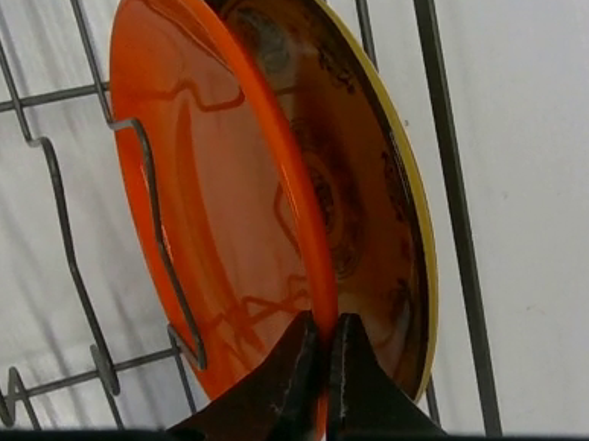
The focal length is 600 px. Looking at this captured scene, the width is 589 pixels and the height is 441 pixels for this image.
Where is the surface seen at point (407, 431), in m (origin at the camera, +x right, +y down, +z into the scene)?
(0.015, 0.027, 0.075)

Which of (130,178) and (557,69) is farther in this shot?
(557,69)

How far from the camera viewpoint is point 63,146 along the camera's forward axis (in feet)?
0.817

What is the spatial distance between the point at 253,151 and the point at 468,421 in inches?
8.29

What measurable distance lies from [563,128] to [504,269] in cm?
7.6

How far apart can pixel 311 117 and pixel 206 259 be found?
74mm

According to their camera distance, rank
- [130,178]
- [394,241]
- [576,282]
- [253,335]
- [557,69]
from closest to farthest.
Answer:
1. [394,241]
2. [253,335]
3. [130,178]
4. [557,69]
5. [576,282]

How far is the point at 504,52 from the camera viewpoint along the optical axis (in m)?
0.274

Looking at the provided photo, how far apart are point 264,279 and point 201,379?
0.069 meters

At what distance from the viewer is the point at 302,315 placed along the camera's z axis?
0.136 metres

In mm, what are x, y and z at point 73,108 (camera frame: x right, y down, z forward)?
(-87, -44, 248)

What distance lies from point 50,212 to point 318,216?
0.526ft

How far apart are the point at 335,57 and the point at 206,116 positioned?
0.054 m

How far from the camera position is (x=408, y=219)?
0.457ft

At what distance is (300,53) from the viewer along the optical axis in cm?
15.8

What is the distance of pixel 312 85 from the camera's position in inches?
6.18

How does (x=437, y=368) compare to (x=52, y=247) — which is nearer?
(x=52, y=247)

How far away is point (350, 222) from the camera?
159 millimetres

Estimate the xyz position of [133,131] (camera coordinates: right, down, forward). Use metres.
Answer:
(-0.057, -0.032, 0.221)

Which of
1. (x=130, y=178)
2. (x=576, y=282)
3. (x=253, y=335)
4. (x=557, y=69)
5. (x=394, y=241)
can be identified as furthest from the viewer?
(x=576, y=282)

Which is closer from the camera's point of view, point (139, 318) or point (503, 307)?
point (139, 318)

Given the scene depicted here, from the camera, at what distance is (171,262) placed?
0.739 ft

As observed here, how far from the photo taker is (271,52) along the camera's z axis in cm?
16.7
